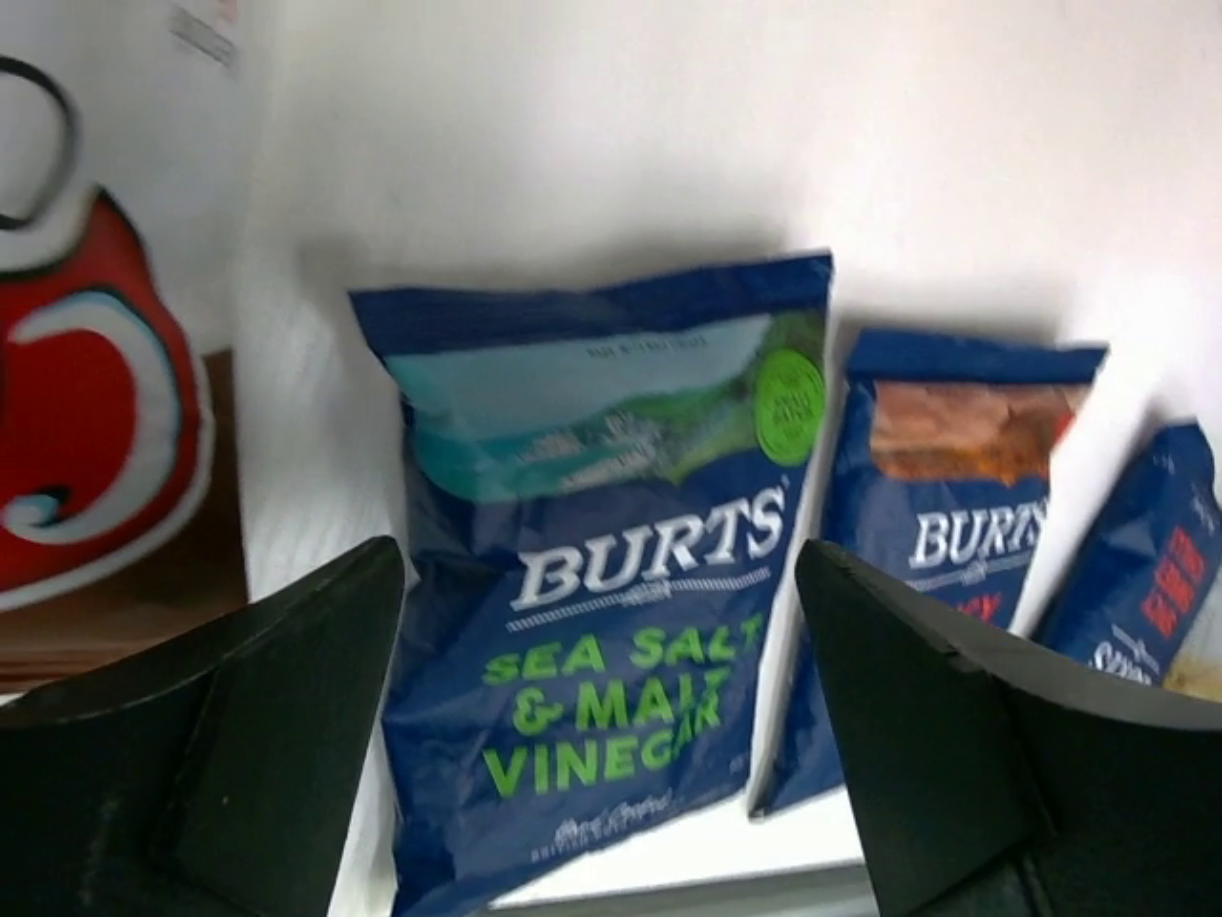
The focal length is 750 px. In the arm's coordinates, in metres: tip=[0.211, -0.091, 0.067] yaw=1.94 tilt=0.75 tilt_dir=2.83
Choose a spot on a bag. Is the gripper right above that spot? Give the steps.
Bag: at (608, 444)
Going straight down, the gripper lands at: (556, 525)
Gap right in the picture ≈ 0.012 m
Gap up in the picture ≈ 0.018 m
Picture right, in the arm's axes = (cos(yaw), sin(yaw)) = (cos(1.94), sin(1.94)) = (-0.361, 0.933)
Picture up, in the arm's axes = (-sin(yaw), cos(yaw)) = (-0.933, -0.361)
Move = gap right * picture right + gap up * picture up = 0.012 * (-0.361, 0.933) + 0.018 * (-0.933, -0.361) = (-0.021, 0.005) m
Target = tip + move = (0.211, -0.091) + (-0.021, 0.005) = (0.190, -0.086) m
Length of the move = sqrt((-0.021)^2 + 0.005^2) = 0.022 m
Lined up (within 0.02 m)? 0.022 >= 0.02, so no
